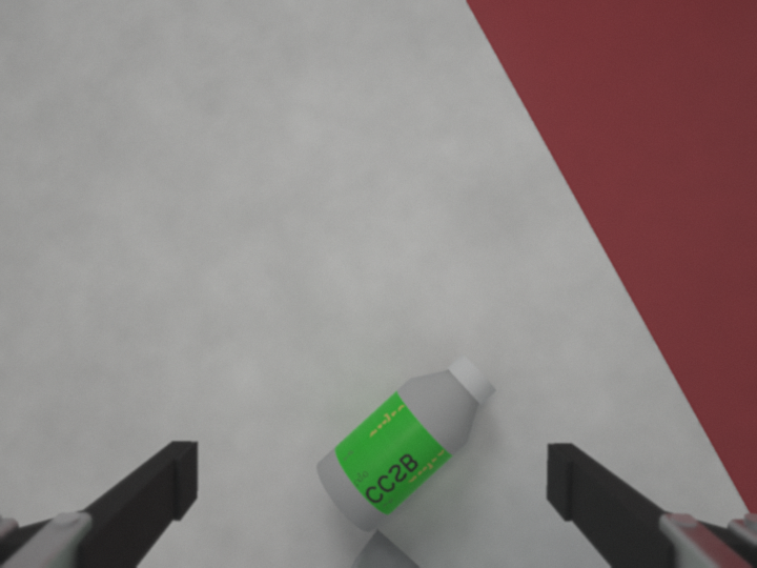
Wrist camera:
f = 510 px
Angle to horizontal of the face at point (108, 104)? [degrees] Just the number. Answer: 0
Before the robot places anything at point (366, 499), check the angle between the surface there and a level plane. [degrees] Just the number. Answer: 21
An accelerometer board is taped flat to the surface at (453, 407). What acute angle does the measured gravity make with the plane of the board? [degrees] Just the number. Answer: 58
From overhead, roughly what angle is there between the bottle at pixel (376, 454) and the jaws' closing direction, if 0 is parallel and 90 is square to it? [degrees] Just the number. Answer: 42
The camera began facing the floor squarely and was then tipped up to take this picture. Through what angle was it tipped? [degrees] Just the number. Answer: 14
